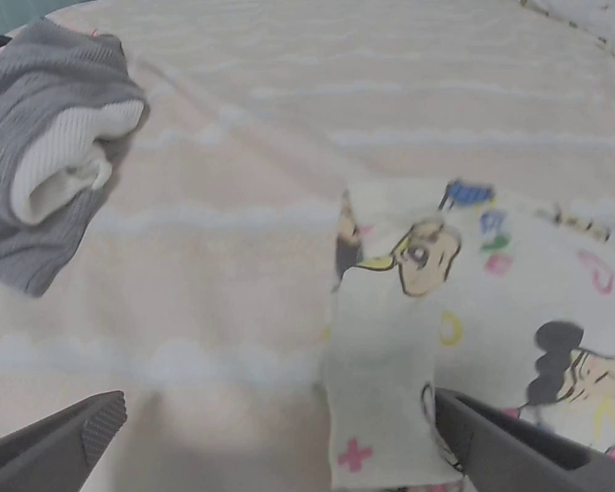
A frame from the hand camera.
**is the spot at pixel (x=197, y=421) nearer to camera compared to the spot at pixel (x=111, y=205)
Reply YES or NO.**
YES.

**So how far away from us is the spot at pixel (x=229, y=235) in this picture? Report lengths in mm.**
147 mm.

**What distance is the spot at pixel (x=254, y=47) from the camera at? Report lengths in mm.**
317 mm.

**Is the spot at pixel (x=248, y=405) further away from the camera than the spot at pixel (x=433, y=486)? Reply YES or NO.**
YES.

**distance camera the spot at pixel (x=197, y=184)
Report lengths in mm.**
168 mm.

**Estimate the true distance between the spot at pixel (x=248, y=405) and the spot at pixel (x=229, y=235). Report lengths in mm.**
78 mm.

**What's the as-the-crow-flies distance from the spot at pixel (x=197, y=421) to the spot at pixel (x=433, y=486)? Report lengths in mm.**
79 mm.

